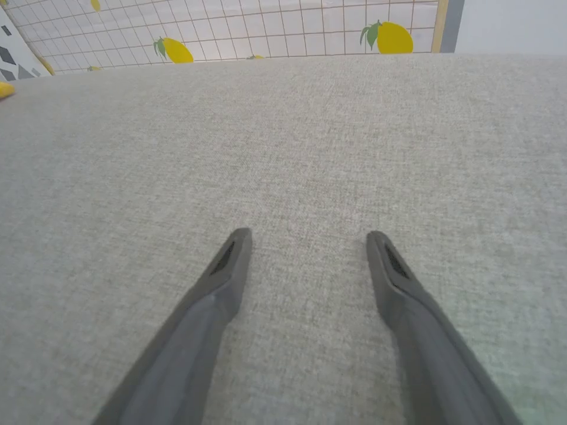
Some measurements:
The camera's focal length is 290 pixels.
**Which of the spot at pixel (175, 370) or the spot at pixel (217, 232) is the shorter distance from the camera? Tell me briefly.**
the spot at pixel (175, 370)

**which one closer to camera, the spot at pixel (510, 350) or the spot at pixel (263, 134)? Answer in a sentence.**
The spot at pixel (510, 350) is nearer the lens.

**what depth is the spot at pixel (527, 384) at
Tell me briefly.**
6.9 cm.

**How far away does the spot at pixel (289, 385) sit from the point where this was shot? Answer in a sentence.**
The camera is 8.0 cm from the spot at pixel (289, 385).

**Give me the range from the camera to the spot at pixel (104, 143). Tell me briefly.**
About 19.3 cm.

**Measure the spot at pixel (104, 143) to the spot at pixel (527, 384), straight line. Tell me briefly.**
Around 23.5 cm.

